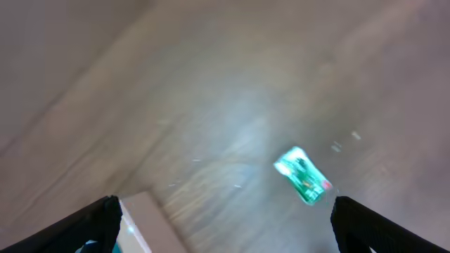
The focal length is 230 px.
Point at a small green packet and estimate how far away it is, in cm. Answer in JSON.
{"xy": [302, 175], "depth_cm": 40.1}
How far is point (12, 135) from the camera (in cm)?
57.1
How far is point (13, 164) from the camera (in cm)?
57.0
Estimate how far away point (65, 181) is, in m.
0.54
